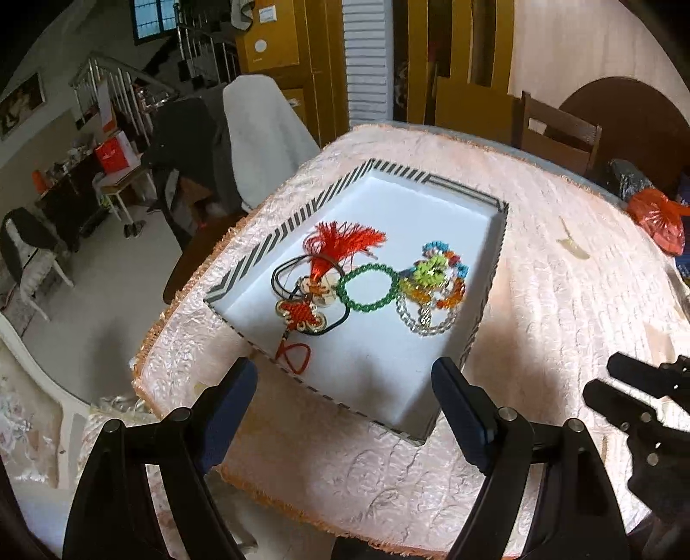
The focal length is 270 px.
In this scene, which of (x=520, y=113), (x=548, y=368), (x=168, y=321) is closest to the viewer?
(x=548, y=368)

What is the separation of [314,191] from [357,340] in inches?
10.43

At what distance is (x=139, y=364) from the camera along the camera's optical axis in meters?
0.22

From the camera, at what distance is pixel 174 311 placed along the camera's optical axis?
26.2 cm

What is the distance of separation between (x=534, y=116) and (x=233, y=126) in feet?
3.58

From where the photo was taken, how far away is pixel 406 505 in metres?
0.14

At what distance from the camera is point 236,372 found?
0.09 metres

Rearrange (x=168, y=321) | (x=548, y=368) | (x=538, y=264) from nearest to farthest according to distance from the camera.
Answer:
(x=548, y=368) < (x=168, y=321) < (x=538, y=264)

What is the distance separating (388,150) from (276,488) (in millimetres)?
573

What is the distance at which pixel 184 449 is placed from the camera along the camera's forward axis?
0.05 metres

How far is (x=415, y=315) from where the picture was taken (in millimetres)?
247

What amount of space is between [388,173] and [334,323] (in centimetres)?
27.1

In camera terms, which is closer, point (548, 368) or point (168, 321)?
point (548, 368)

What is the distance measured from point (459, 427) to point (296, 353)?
6.78 inches

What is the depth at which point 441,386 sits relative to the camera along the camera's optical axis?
3.92 inches

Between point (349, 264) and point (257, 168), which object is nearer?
point (349, 264)

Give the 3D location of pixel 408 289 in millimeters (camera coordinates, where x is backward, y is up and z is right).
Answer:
(-265, 0, 64)

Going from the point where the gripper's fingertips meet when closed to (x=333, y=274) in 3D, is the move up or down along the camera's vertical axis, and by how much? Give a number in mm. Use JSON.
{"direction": "up", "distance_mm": 51}

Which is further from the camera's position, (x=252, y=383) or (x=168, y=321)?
(x=168, y=321)

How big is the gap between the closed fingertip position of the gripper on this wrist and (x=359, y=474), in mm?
109

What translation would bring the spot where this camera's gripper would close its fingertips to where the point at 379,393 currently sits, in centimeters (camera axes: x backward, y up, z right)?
(-7.3, -5.0, 2.8)

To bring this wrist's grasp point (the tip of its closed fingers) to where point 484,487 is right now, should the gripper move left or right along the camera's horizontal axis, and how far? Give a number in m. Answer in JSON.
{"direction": "right", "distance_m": 0.034}

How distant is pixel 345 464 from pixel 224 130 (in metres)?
0.94

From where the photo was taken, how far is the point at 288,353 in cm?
22.8

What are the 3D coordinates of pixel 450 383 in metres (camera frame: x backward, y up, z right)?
(-0.092, -0.036, 0.040)

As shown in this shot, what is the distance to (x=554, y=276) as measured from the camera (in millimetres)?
270

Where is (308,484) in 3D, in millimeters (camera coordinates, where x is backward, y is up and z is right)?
(-159, -148, -28)
